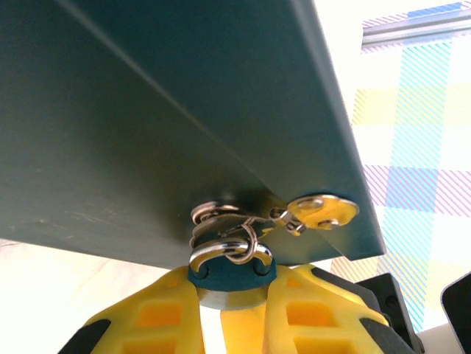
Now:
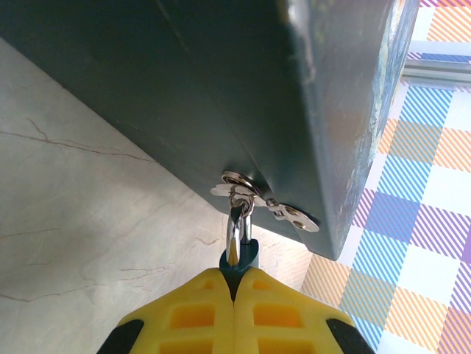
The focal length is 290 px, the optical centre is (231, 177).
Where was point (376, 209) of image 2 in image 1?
[393, 184]
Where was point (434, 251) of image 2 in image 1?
[462, 215]
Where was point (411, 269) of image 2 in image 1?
[442, 239]
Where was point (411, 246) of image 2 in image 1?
[437, 215]
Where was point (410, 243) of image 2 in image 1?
[435, 211]
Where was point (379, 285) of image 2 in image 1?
[411, 262]
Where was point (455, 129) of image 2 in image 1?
[463, 83]
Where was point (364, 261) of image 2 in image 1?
[392, 240]
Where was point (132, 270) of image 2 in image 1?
hidden
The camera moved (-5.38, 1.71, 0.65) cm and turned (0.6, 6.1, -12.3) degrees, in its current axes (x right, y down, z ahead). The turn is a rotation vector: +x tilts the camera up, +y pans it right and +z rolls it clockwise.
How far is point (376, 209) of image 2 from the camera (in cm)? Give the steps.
In image 1: (393, 184)
Lens distortion: small
Without the rotation = (393, 184) rotated by (-0.6, -6.1, 12.3) degrees = (350, 216)
Disparity in x = 350 - 376 = -26 px
Pixels from centre = 350 - 231 = 119 px
Depth = (focal length * move right - pixels from centre * move ahead) / disparity = (290 * (-5.38) - 119 * 0.65) / (-26) = (-1560.2 - 77.35) / (-26) = -1637.55 / (-26) = 63.0 cm
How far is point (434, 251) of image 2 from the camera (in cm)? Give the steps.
In image 1: (462, 215)
Lens distortion: small
Without the rotation = (462, 215) rotated by (-0.6, -6.1, 12.3) degrees = (404, 257)
Disparity in x = 404 - 434 = -30 px
Pixels from centre = 404 - 231 = 173 px
Depth = (focal length * move right - pixels from centre * move ahead) / disparity = (290 * (-5.38) - 173 * 0.65) / (-30) = (-1560.2 - 112.45) / (-30) = -1672.65 / (-30) = 55.8 cm
